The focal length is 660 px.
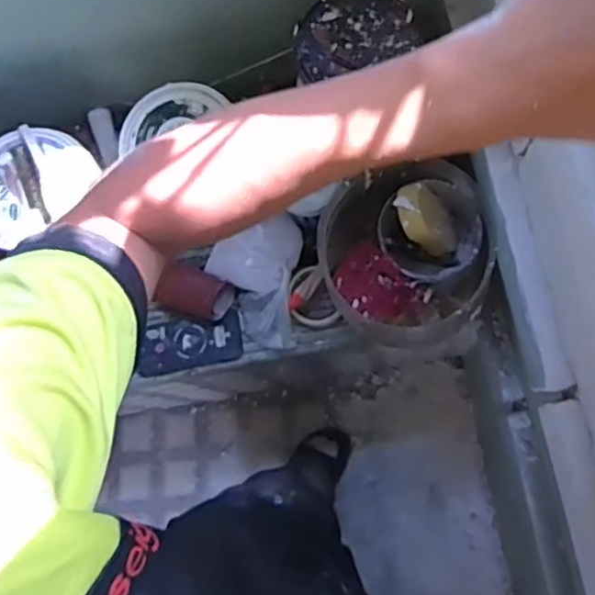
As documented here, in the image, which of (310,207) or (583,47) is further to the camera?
(310,207)

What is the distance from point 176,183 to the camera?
35.8cm

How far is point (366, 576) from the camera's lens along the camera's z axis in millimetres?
1473

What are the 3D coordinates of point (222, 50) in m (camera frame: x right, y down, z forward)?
(-0.111, -0.361, 0.929)

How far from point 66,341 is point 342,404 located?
1264 millimetres

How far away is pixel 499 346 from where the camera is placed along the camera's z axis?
1.051 metres

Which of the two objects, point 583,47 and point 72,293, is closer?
point 583,47

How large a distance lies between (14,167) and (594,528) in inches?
34.61

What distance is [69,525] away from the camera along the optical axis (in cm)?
27.3

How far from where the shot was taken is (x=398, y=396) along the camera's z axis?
1556 millimetres

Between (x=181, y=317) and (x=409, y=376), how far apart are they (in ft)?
2.168

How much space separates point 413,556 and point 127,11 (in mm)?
1208

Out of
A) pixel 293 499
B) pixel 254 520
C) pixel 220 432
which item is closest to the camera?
pixel 254 520

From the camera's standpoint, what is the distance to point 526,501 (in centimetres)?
102.1

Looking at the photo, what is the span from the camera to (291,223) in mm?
1026

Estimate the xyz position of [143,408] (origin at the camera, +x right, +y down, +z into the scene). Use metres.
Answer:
(-0.327, 0.227, 1.520)

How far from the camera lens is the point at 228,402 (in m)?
1.607

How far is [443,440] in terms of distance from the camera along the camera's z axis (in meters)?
1.533

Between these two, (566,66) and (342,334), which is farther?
(342,334)

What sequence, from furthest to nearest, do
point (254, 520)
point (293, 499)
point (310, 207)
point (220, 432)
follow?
point (220, 432)
point (310, 207)
point (293, 499)
point (254, 520)

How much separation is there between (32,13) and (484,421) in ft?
3.926

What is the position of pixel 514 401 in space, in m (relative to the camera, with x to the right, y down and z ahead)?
(0.334, 0.155, 1.037)

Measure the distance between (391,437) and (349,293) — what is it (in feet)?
2.251
